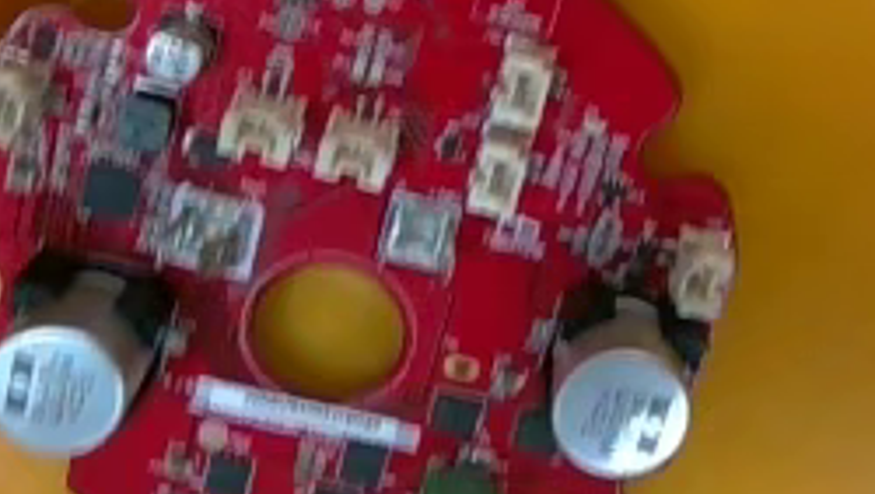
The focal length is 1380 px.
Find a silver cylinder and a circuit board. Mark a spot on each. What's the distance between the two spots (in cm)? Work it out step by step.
Silver cylinder: at (621, 394), depth ~ 15.4 cm
Circuit board: at (484, 138), depth ~ 15.7 cm
Gap across the image ~ 3.2 cm
Depth gap = 15.7 - 15.4 = 0.3 cm
Distance = sqrt(gap across the image**2 + depth gap**2) = sqrt(3.2**2 + 0.3**2) = 3.2 cm
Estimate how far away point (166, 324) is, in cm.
16.2
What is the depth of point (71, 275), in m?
0.159
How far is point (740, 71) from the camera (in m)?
0.175
